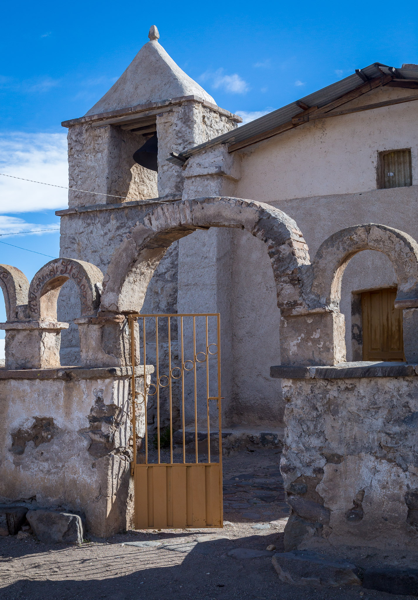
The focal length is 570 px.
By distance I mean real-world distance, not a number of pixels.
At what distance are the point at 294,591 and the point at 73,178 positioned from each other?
8.02 m

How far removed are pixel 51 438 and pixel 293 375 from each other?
2.51m

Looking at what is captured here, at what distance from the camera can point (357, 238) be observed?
4.30m

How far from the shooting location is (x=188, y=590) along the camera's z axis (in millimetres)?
4145

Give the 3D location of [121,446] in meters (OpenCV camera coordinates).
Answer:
(-0.83, 1.40, 5.40)

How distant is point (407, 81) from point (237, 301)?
12.6ft

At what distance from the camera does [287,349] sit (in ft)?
15.2

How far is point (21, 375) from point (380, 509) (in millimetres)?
3508

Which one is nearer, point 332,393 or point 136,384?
point 332,393

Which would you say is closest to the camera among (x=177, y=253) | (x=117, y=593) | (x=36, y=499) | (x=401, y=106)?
(x=117, y=593)

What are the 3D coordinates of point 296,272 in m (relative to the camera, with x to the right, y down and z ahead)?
(0.71, -0.22, 4.55)

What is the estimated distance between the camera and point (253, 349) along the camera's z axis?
860 cm

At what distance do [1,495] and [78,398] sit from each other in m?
1.26

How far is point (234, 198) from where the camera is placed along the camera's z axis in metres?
4.91

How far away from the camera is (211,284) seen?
27.8 ft

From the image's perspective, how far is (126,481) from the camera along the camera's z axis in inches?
213

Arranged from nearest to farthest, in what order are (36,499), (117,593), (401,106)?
(117,593) < (36,499) < (401,106)

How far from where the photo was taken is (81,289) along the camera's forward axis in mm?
5641

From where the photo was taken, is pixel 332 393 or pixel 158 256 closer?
pixel 332 393

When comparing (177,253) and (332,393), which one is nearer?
(332,393)

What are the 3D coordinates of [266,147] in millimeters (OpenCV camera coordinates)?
(871, -2322, 8609)

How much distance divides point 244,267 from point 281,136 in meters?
2.03

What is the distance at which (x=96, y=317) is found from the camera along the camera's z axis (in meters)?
5.47
